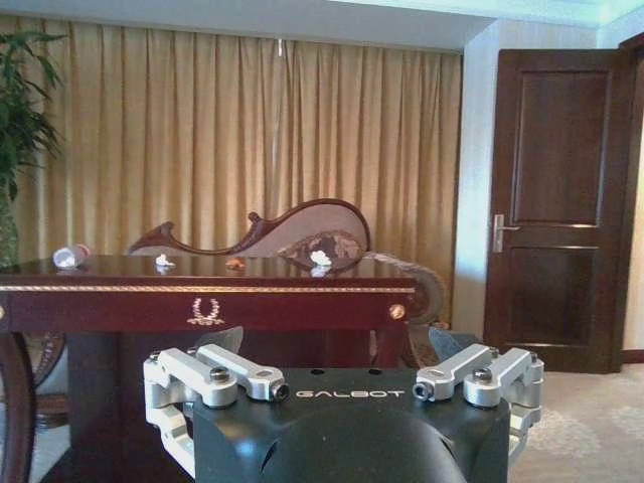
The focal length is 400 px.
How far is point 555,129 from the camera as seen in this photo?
2395 mm

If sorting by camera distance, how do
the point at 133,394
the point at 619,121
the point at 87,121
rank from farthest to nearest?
the point at 87,121, the point at 619,121, the point at 133,394

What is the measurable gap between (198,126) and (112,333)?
2067 mm

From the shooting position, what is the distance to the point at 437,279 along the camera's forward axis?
192.5cm

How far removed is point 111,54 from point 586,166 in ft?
11.123

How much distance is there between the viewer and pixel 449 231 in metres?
3.437

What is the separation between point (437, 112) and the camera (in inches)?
131.25

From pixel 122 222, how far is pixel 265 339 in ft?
6.808

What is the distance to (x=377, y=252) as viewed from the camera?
3349mm

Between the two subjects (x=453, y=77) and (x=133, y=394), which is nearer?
(x=133, y=394)

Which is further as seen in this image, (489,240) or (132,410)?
(489,240)

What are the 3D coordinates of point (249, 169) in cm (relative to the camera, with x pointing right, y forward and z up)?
(-54.3, 313.0, 59.2)

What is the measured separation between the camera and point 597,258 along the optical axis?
2.418 meters

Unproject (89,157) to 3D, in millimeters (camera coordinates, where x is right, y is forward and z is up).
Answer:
(-1740, 2975, 660)

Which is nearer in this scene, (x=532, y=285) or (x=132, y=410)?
(x=132, y=410)

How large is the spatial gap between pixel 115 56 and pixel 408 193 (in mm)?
2536

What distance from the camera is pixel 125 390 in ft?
4.774

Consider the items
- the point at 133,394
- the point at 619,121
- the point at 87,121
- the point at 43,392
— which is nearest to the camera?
the point at 133,394

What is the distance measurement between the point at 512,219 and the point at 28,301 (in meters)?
2.464

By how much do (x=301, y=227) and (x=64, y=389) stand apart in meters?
1.562

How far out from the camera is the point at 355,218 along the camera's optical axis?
2.731 meters

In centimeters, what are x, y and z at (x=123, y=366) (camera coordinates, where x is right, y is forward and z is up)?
(-71.8, 144.5, -45.5)

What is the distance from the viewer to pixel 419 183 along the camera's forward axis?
335.2cm
